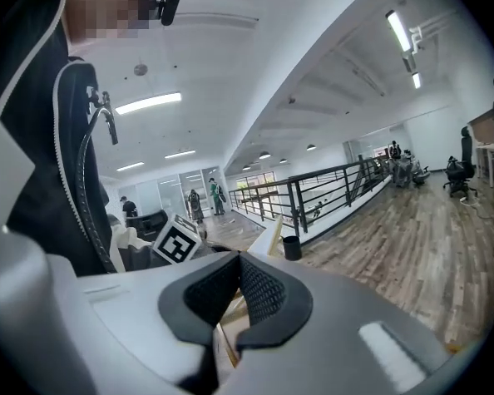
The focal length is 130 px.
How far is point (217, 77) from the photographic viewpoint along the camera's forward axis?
202.6 cm

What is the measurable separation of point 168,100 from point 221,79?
1.37 meters

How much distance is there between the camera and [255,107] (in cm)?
190.7

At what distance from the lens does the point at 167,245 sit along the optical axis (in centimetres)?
18.6

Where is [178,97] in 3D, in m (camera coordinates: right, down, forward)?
(-1.173, -1.710, 1.614)

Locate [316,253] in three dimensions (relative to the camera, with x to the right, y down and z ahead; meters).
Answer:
(0.922, 0.738, 1.484)

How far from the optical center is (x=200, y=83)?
210.1cm

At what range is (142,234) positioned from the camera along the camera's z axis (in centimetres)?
80.0

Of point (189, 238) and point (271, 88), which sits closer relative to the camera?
point (189, 238)

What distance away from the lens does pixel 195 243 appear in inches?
7.73

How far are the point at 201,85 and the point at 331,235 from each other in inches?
157.08

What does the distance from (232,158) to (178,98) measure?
2.77 m

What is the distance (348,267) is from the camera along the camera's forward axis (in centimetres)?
104.3

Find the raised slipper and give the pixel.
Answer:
(268, 234)

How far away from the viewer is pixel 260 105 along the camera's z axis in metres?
1.73

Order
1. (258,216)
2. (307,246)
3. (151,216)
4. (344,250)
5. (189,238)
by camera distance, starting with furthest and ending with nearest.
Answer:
(258,216)
(307,246)
(344,250)
(151,216)
(189,238)

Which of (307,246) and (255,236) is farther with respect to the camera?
(255,236)

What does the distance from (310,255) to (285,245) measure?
368 millimetres
